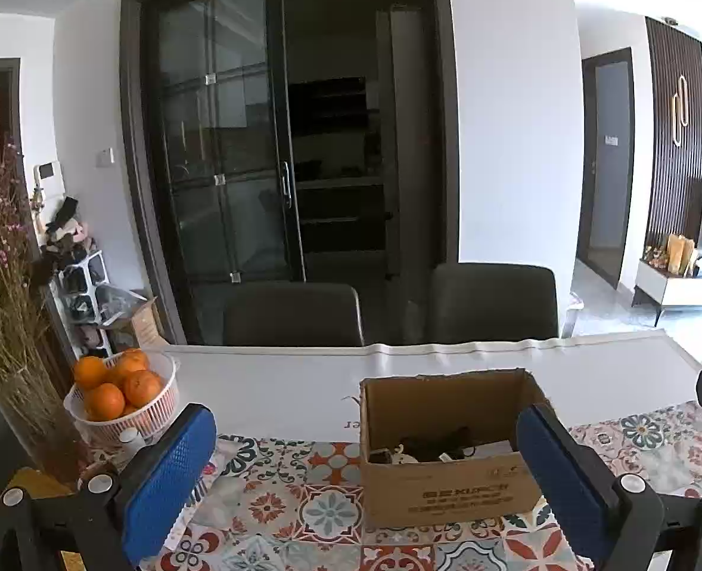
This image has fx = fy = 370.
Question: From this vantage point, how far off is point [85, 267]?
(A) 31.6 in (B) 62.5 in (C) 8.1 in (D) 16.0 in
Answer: B

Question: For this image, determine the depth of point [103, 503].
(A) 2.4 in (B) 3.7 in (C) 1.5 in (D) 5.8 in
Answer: A

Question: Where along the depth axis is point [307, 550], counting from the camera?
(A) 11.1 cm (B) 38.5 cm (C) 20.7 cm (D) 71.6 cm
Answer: B

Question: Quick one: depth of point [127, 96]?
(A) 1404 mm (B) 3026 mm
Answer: A

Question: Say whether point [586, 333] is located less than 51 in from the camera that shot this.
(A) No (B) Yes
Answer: A

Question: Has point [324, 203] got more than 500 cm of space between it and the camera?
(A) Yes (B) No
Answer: B

